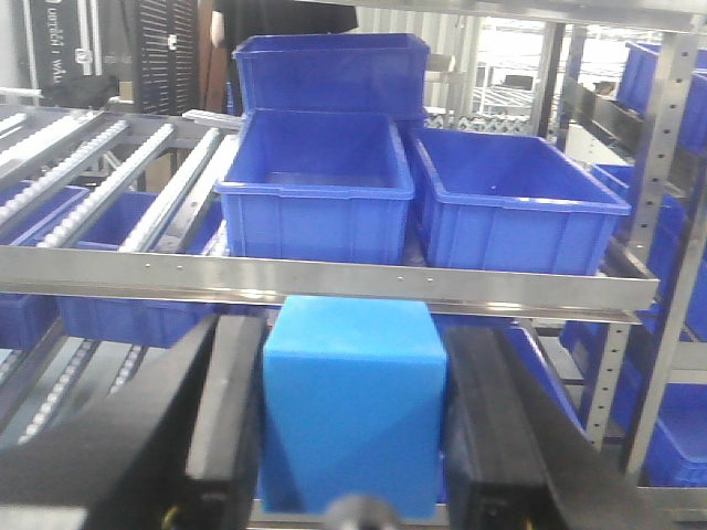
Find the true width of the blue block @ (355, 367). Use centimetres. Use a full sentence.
The width of the blue block @ (355, 367) is 3.1 cm.

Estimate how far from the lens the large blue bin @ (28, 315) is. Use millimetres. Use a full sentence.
In this image, the depth of the large blue bin @ (28, 315) is roughly 1488 mm.

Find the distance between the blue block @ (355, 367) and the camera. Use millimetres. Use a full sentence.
In camera coordinates, the blue block @ (355, 367) has a depth of 95 mm.

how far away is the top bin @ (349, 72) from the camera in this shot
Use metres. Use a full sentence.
Looking through the camera, the top bin @ (349, 72) is about 1.402 m away.

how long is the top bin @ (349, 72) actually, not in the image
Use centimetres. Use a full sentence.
The object referred to as the top bin @ (349, 72) is roughly 46.2 cm long.

